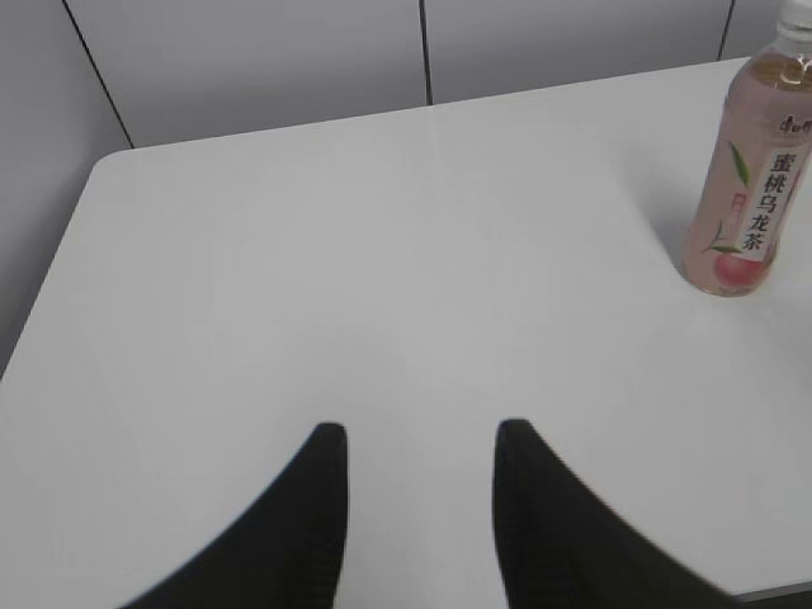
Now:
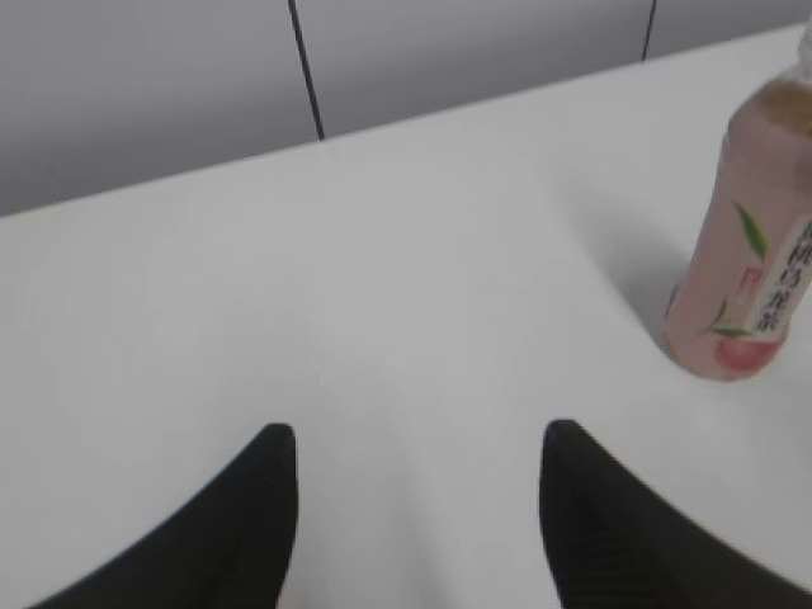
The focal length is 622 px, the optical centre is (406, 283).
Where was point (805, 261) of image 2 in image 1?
[778, 190]
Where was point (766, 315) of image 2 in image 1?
[752, 235]
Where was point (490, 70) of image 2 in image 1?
[578, 64]
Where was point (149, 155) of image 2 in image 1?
[292, 108]
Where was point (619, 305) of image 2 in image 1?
[650, 238]
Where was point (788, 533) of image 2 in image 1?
[745, 391]
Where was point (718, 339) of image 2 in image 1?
[716, 255]
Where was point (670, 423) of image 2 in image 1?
[671, 316]
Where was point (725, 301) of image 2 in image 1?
[721, 222]
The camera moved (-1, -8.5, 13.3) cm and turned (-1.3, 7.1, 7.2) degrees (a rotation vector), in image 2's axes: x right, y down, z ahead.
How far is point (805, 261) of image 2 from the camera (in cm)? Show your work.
In image 1: (778, 190)
Lens distortion: small
With the camera's turn undone = (778, 190) rotated by (1.3, -7.1, -7.2) degrees = (667, 143)
Disparity in x = 667 − 805 = -138 px
Pixels from centre = 667 − 406 = 261 px
Depth = (focal length × move right − pixels from centre × move ahead) ÷ disparity = (622 × (-1) − 261 × 13.3) ÷ (-138) = (-622 − 3471.3) ÷ (-138) = -4093.3 ÷ (-138) = 29.7 cm
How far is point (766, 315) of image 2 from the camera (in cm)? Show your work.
In image 1: (752, 235)
Lens distortion: small
With the camera's turn undone = (752, 235) rotated by (1.3, -7.1, -7.2) degrees = (649, 188)
Disparity in y = 188 − 315 = -127 px
Pixels from centre = 188 − 283 = -95 px
Depth = (focal length × move down − pixels from centre × move ahead) ÷ disparity = (622 × (-8.5) − (-95) × 13.3) ÷ (-127) = (-5287 − (-1263.5)) ÷ (-127) = -4023.5 ÷ (-127) = 31.7 cm
